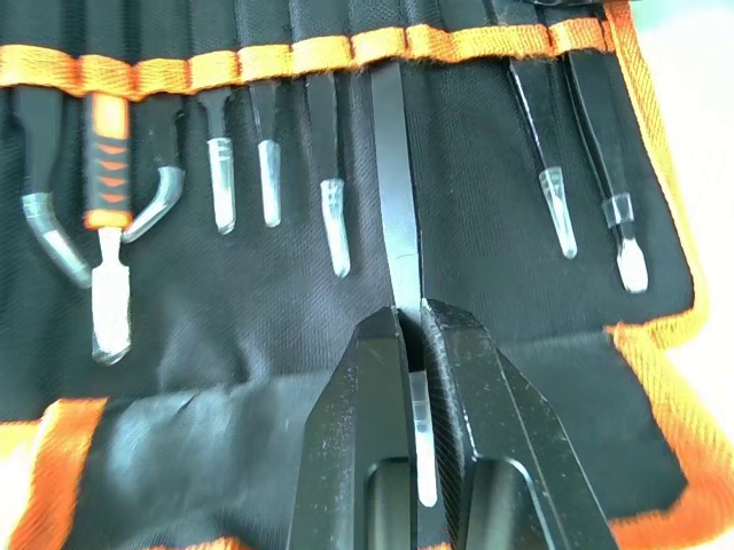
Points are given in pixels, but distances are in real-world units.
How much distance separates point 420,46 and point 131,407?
124mm

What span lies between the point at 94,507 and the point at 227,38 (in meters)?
0.12

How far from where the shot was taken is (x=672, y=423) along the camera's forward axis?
10.4cm

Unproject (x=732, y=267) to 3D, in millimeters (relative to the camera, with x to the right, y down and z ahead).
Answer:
(108, -1, 131)

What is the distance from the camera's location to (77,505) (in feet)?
0.33

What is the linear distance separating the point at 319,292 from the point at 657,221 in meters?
0.10

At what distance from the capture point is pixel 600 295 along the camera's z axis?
125 millimetres

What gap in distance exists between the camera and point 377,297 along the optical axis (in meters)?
0.12

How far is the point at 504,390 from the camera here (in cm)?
6.5

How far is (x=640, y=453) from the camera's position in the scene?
4.02 inches

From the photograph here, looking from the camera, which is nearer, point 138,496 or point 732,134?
point 138,496

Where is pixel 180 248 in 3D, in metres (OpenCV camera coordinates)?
(-0.051, -0.007, 0.122)

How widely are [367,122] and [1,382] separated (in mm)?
114

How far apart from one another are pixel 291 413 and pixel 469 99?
103 mm

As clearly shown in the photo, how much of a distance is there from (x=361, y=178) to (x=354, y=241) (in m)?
0.02

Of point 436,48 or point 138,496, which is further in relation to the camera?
point 436,48

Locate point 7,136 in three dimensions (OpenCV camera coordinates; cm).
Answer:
(-8.9, -3.4, 11.0)

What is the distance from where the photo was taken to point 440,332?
0.08 meters

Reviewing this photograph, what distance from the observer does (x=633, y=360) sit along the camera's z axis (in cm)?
11.3

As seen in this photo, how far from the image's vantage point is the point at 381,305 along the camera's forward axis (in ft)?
0.40
